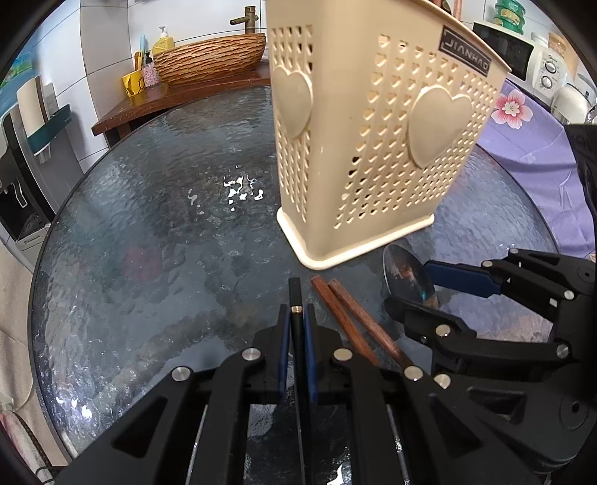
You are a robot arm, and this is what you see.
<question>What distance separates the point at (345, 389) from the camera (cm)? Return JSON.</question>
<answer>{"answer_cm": 6.5}</answer>
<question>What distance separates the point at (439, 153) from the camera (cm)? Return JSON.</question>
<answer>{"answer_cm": 10.3}</answer>
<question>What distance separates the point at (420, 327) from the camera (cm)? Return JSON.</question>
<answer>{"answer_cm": 9.9}</answer>
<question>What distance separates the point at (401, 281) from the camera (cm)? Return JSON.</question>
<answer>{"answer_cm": 13.6}</answer>
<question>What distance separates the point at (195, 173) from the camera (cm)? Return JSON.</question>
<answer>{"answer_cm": 21.7}</answer>
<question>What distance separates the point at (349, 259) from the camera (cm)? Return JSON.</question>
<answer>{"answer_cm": 15.6}</answer>
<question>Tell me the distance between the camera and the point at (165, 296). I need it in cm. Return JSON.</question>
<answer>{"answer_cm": 13.6}</answer>
